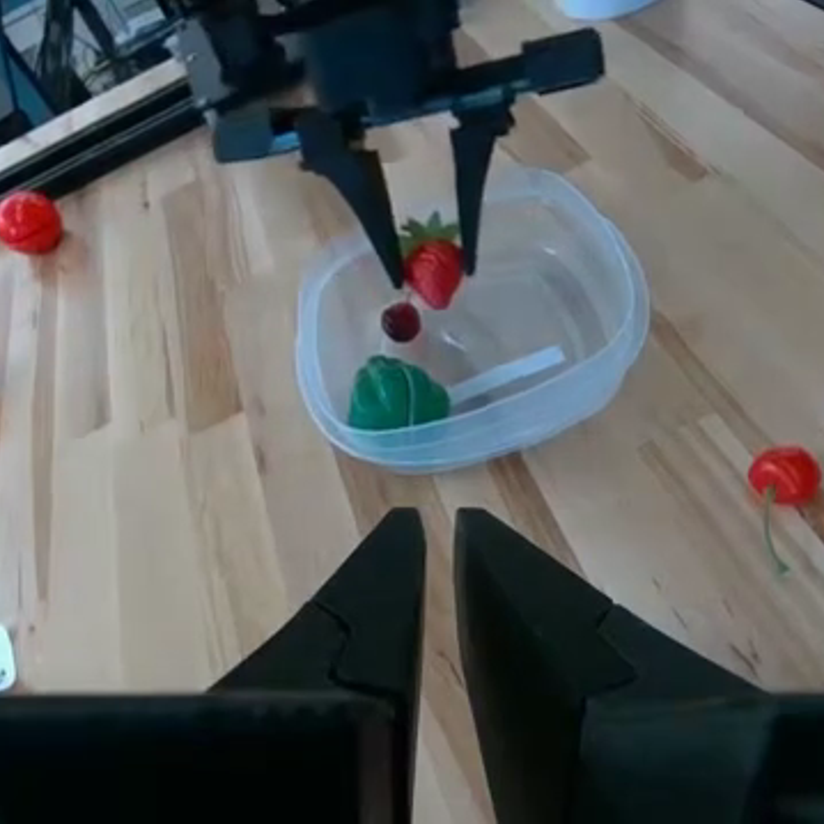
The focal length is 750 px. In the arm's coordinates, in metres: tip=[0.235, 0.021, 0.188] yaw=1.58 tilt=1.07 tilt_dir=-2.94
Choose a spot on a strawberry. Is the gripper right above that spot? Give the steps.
Strawberry: at (430, 249)
Going straight down, the gripper lands at: (614, 822)
Error right in the image ≈ -0.034 m
Error up in the image ≈ 0.245 m
Image right, in the arm's axes = (cos(yaw), sin(yaw)) = (cos(1.58), sin(1.58)) = (-0.009, 1.000)
Image up, in the arm's axes = (-sin(yaw), cos(yaw)) = (-1.000, -0.009)
Move = error right · image right + error up · image up = -0.034 · (-0.009, 1.000) + 0.245 · (-1.000, -0.009) = (-0.245, -0.036) m
Goal = tip + move = (0.235, 0.021) + (-0.245, -0.036) = (-0.010, -0.015) m
Distance to move = √((-0.245)² + (-0.036)²) = 0.248 m
Lined up (within 0.02 m)? 0.248 ≥ 0.02, so no
